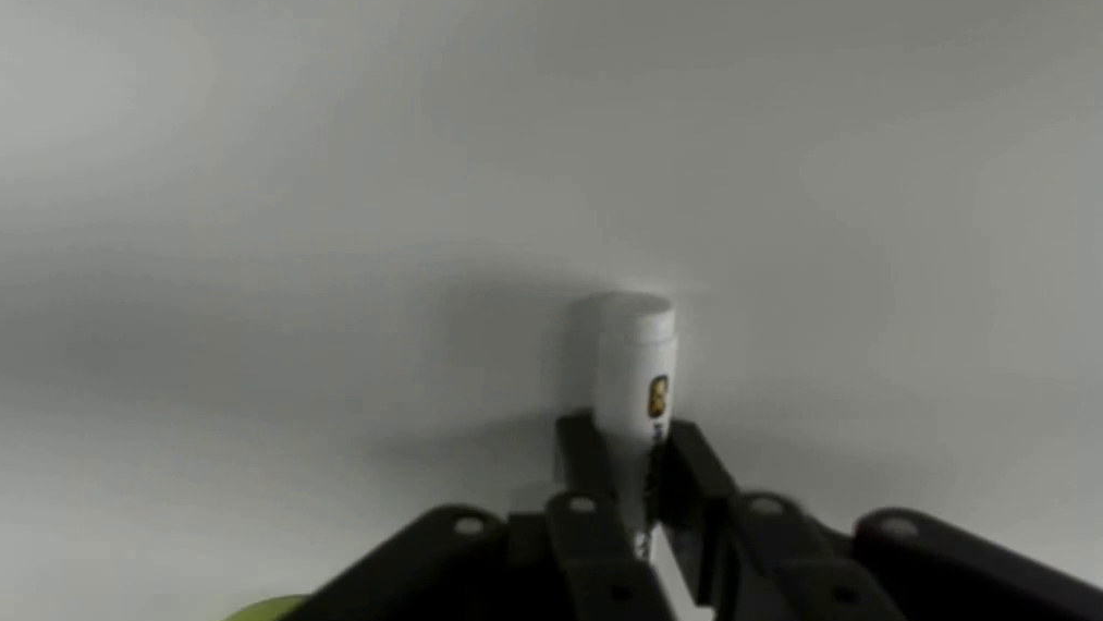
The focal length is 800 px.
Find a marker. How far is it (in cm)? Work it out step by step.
Location: (637, 352)
Edge pixels: (594, 422), (668, 429)
Size in the image = √((668 - 594)² + (429 - 422)²) = 74 px
Physical size ≈ 1.5 cm
Distance = focal length × physical size / size in the image = 800 × 1.5 / 74 = 16.2 cm
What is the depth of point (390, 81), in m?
0.147
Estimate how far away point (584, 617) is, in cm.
9.3
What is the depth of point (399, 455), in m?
0.185
